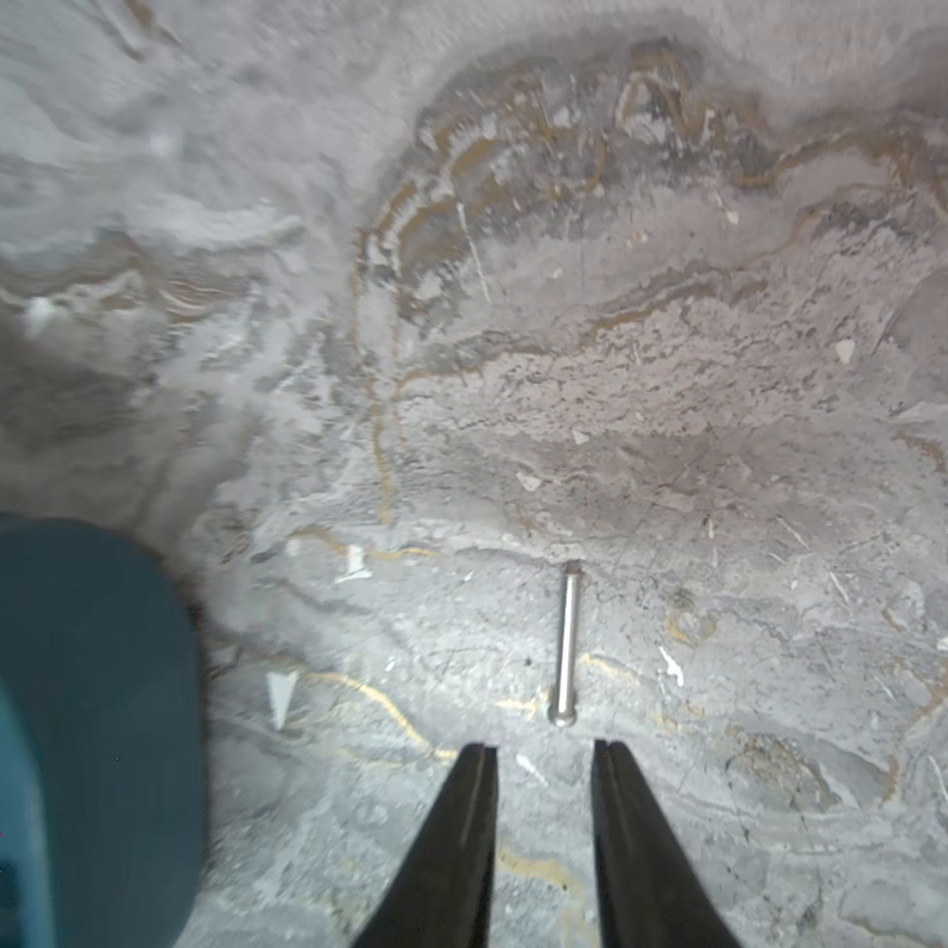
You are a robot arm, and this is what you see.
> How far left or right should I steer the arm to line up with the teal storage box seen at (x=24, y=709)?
0.104 meters to the left
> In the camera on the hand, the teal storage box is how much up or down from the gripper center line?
0.002 meters up
